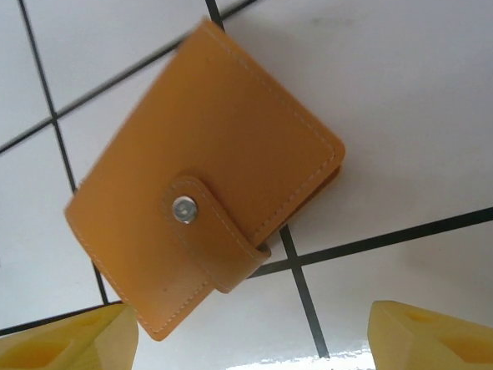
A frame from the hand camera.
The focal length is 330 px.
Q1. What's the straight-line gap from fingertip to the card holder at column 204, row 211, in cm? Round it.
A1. 4 centimeters

